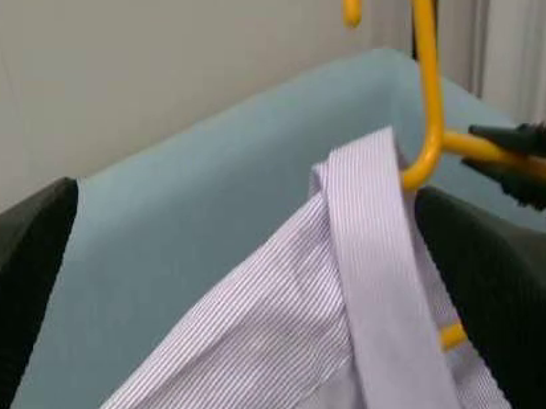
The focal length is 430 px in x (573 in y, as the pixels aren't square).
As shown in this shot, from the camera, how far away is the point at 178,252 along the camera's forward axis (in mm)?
590

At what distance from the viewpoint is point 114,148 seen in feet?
2.001

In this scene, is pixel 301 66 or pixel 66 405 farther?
pixel 301 66

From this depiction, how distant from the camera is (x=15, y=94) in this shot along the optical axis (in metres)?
0.497

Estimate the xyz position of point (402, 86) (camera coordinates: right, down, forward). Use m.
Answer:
(0.225, -0.157, 0.801)

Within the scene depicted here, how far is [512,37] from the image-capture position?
1128mm

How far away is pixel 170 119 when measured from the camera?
665 millimetres

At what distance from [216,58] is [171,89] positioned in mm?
91

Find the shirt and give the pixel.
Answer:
(320, 343)

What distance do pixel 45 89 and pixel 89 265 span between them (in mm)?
184

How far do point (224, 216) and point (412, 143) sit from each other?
36.5 centimetres

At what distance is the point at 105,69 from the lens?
22.59 inches

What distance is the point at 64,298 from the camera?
490 millimetres

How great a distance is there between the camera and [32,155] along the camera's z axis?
1.733 ft

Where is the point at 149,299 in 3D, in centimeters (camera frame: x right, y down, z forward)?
(-17.0, 9.8, 57.0)

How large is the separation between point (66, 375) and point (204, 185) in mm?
263

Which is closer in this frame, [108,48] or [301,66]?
[108,48]

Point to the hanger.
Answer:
[428,53]
